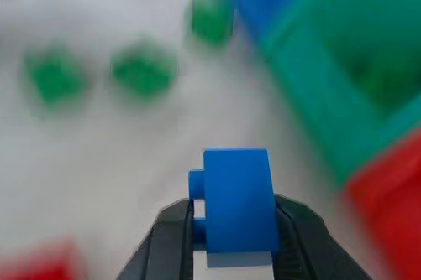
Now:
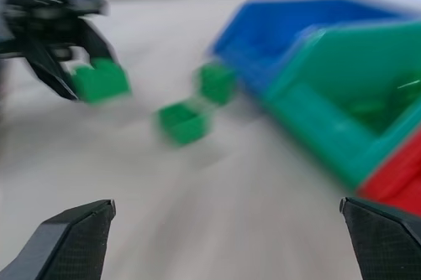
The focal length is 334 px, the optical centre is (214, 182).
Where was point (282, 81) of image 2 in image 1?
[282, 25]
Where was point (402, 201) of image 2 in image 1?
[395, 218]
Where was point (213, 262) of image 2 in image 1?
hidden
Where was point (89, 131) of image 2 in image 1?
hidden
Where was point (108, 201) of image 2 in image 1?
on the gripper
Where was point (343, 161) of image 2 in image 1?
[334, 147]
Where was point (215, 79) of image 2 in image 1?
[207, 12]
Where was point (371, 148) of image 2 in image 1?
[370, 138]
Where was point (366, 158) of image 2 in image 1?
[362, 151]
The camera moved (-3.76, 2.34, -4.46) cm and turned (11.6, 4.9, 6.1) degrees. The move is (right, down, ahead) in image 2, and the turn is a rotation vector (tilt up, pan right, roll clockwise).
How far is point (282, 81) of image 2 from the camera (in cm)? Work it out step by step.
In image 1: (282, 25)
Lens distortion: small
Without the rotation = (282, 25) rotated by (-11.6, -4.9, -6.1) degrees = (237, 98)
Parallax in x = 237 - 282 = -45 px
Pixels from centre = 237 - 214 = 23 px
Depth = (focal length * move right - pixels from centre * move ahead) / parallax = (334 * (-3.76) - 23 * (-4.46)) / (-45) = (-1255.84 - (-102.58)) / (-45) = -1153.26 / (-45) = 25.6 cm
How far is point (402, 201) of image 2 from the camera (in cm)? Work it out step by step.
In image 1: (395, 218)
Lens distortion: small
Without the rotation = (395, 218) rotated by (-11.6, -4.9, -6.1) degrees = (372, 267)
Parallax in y = 267 - 201 = 66 px
Pixels from centre = 267 - 182 = 85 px
Depth = (focal length * move down - pixels from centre * move ahead) / parallax = (334 * 2.34 - 85 * (-4.46)) / 66 = (781.56 - (-379.1)) / 66 = 1160.66 / 66 = 17.6 cm
